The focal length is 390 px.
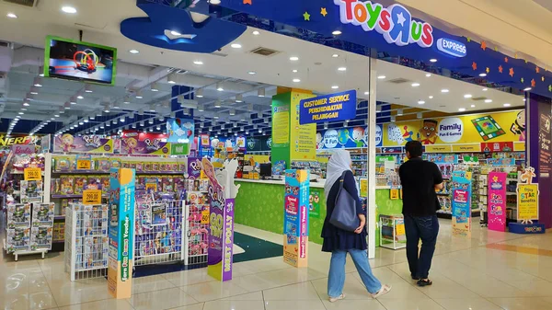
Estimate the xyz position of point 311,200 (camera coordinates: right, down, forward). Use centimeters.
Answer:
(59, 77, 652)

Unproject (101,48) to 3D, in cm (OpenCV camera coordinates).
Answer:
(-266, -163, 598)

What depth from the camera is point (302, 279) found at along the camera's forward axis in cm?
469

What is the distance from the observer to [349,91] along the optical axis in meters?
6.74

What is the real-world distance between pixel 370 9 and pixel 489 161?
26.7 feet

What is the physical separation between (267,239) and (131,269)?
340 centimetres

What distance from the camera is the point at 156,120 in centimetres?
2238

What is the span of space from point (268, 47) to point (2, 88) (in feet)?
29.5

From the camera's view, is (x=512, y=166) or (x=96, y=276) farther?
(x=512, y=166)

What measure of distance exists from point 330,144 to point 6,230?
14.5 meters

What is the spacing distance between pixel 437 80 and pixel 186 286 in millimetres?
7055

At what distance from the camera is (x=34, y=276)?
183 inches

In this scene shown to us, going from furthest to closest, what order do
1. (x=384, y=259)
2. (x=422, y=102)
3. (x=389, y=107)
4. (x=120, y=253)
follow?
1. (x=389, y=107)
2. (x=422, y=102)
3. (x=384, y=259)
4. (x=120, y=253)

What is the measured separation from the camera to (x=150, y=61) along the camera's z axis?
7.52 meters

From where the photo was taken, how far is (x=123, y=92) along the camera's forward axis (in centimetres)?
1434

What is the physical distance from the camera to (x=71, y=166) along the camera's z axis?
20.1ft

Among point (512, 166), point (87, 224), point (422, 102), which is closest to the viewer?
point (87, 224)

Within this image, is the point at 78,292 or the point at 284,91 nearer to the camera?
the point at 78,292

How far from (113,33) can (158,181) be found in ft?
8.42

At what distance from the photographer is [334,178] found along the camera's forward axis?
3.91 meters

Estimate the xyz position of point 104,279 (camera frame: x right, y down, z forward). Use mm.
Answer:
(-2027, 1468, 4621)

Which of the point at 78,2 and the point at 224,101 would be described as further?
the point at 224,101

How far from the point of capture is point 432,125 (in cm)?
1378
